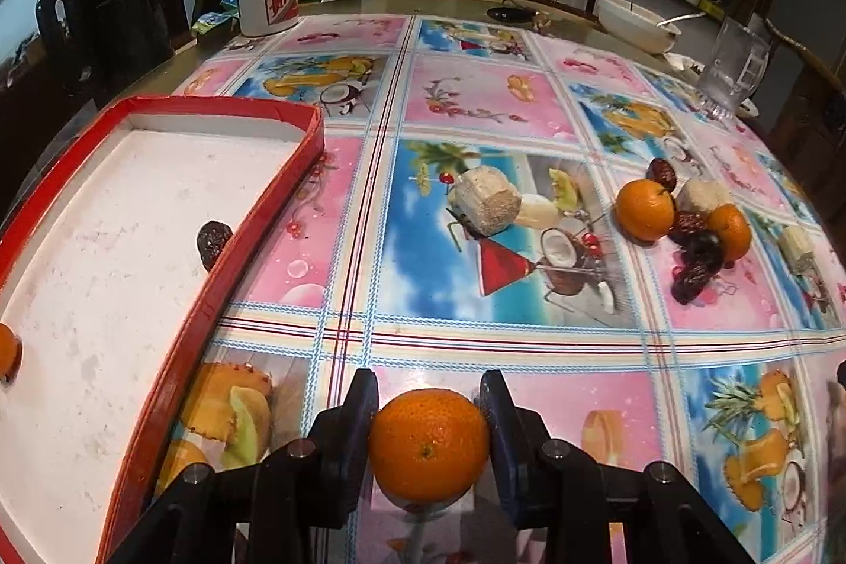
Input: If the pale peeled sugarcane chunk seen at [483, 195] were put where the orange seen at [427, 444] is and the orange seen at [427, 444] where the pale peeled sugarcane chunk is, would the orange seen at [427, 444] be moving away from the camera?
Output: Yes
Input: Suppose a depth sensor's output is colored so far things are bright and near things are dark. Which of the pale peeled sugarcane chunk or the orange seen at [427, 444] shows up brighter?
Output: The pale peeled sugarcane chunk
